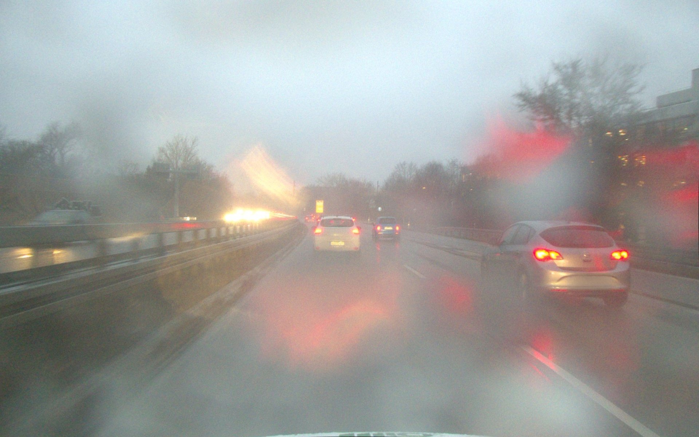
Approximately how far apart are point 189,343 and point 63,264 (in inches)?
64.8

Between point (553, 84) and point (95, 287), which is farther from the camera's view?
point (553, 84)

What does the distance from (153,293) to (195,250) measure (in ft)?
10.2

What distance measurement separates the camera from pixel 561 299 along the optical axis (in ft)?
29.7

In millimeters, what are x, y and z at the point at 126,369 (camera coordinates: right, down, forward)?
(-2224, 1430, 5720)

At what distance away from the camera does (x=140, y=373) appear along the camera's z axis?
5.96 meters

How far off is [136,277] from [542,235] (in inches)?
241

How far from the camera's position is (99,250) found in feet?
25.6

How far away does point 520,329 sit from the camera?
878cm

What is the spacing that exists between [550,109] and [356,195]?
1234 centimetres

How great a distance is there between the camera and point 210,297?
10.5m

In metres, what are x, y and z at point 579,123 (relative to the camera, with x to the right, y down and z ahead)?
(10.73, -4.16, 28.09)

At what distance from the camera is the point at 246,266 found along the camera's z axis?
650 inches

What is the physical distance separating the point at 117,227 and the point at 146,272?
1.08 metres

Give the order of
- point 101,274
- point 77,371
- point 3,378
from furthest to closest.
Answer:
point 101,274, point 77,371, point 3,378

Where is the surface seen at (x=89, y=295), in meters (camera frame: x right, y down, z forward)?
(-2.85, 0.82, 6.32)

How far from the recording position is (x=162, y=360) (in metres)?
6.28

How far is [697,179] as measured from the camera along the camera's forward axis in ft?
160

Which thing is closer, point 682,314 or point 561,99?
point 682,314

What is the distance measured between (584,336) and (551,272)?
40.8 inches

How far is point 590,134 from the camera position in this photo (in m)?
29.9

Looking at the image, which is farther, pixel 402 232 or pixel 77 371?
pixel 402 232

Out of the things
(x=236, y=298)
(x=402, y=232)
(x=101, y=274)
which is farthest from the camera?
(x=402, y=232)
